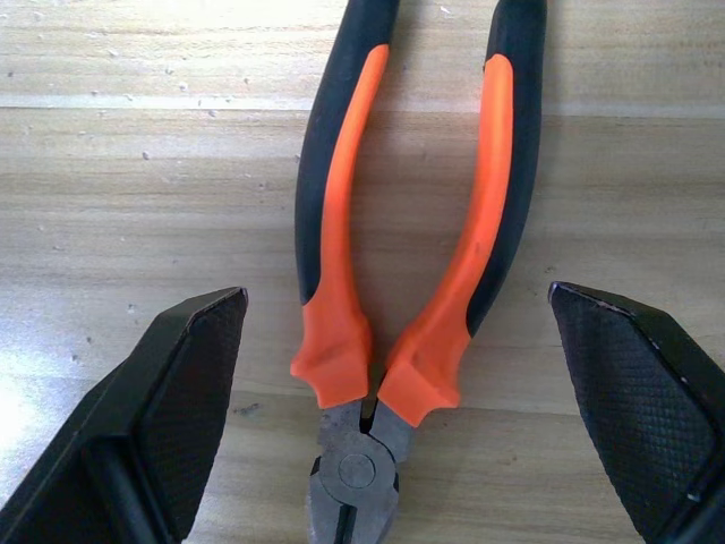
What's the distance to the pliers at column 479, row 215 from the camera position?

4.0 in

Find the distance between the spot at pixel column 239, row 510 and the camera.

5.6 in

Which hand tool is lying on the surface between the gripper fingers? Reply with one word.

Pliers

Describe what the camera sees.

A pair of pliers with orange and black handles lies open on a light wood-grain surface, with its metal jaws toward the bottom of the view. Two black, textured gripper fingers reach in from the lower left and lower right. Light reflects off the surface at the left.

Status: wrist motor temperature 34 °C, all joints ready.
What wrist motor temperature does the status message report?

The wrist motor temperature is reported as 34 °C.

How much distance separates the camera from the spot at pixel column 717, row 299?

4.6 in

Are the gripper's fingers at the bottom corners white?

No, the gripper's fingers are black.

